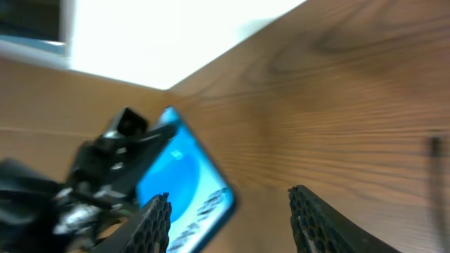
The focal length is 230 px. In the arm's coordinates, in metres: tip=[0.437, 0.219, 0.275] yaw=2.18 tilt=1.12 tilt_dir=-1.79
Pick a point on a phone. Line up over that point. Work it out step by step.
Phone: pixel (183, 175)
Going straight down, the gripper lands at: (430, 202)
Gap right in the picture ≈ -0.080 m
Gap up in the picture ≈ 0.020 m
Picture right, in the arm's axes = (cos(yaw), sin(yaw)) = (cos(2.18), sin(2.18)) = (-0.572, 0.820)
Picture up, in the arm's axes = (-sin(yaw), cos(yaw)) = (-0.820, -0.572)
Move = gap right × picture right + gap up × picture up = -0.080 × (-0.572, 0.820) + 0.020 × (-0.820, -0.572) = (0.029, -0.077) m
Target = tip + move = (0.437, 0.219) + (0.029, -0.077) = (0.466, 0.142) m
Distance to move = √(0.029² + (-0.077)²) = 0.082 m
Lined up before moving (within 0.02 m)? 0.082 ≥ 0.02, so no
